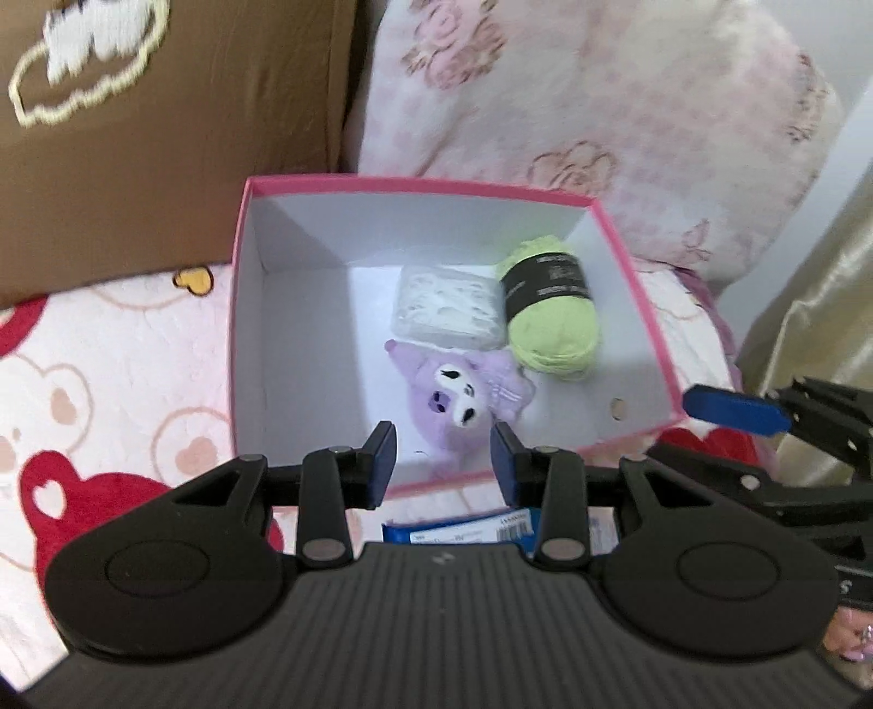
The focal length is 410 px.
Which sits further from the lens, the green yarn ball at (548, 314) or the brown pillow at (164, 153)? green yarn ball
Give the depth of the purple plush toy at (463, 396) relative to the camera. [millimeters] 292
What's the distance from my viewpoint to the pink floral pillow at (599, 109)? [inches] 11.6
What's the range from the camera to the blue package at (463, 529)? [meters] 0.271
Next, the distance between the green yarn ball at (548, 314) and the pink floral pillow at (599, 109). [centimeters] 18.8
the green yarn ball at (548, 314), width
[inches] 2.9
